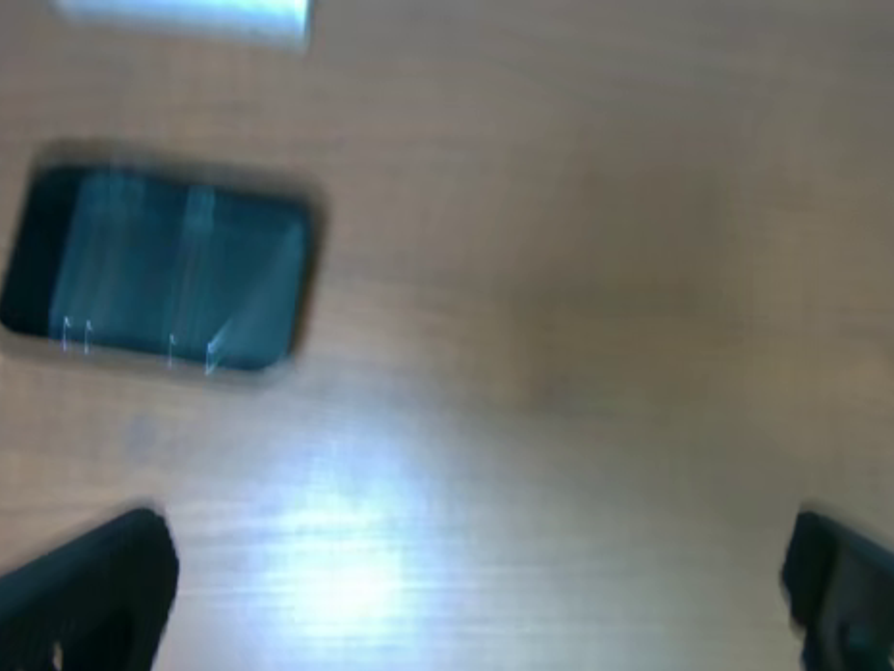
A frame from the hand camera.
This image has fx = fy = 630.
how much left or right till im lined up with the tray located at <162, 268>
Answer:
Left 228 mm
Say the depth of the tray located at <162, 268>.
Answer:
Approx. 443 mm
